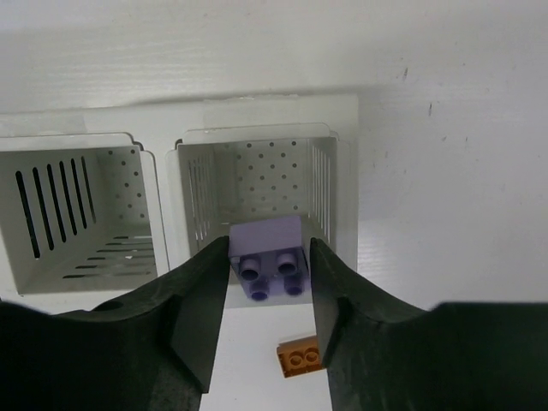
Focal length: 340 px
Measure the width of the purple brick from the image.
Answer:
3.1 cm.
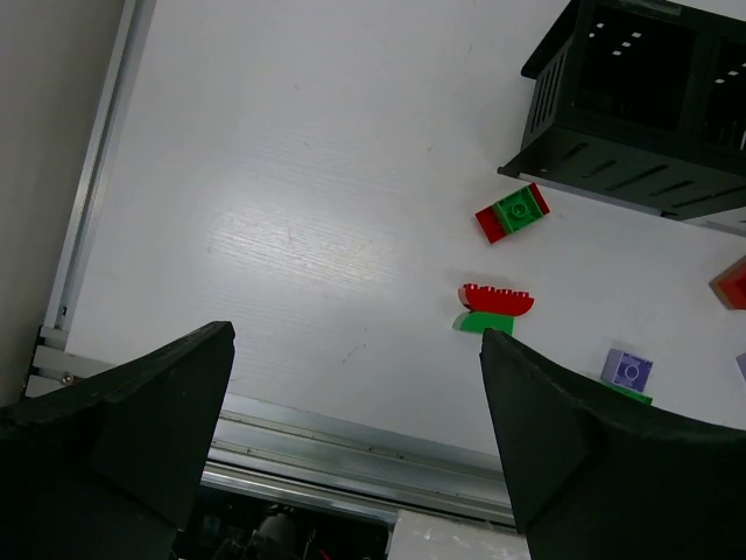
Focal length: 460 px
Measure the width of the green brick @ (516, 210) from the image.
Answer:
3.7 cm.
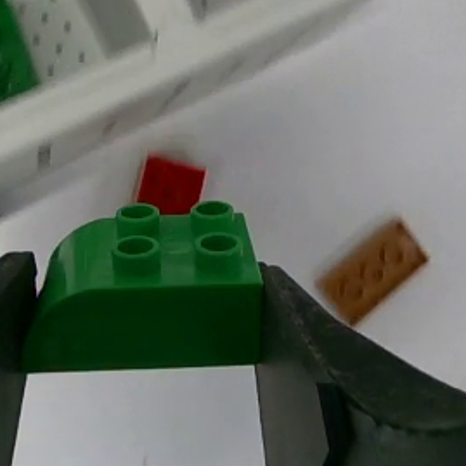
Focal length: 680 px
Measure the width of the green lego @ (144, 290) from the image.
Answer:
4.2 cm.
